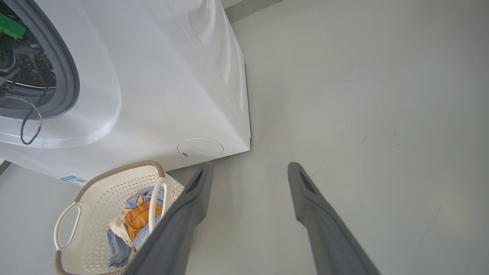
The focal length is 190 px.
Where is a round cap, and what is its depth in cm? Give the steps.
Pixel: (200, 148)
Edges: (177, 149), (223, 149)
Size in the image = 223 - 177 = 46 px
Real size ≈ 10.8 cm
Depth = focal length · real size / size in the image = 190 · 10.8 / 46 = 44.6 cm
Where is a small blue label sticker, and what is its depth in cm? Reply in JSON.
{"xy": [69, 178], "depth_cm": 52.4}
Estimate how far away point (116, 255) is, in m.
0.455
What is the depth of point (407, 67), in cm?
43.6
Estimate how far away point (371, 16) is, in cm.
55.8
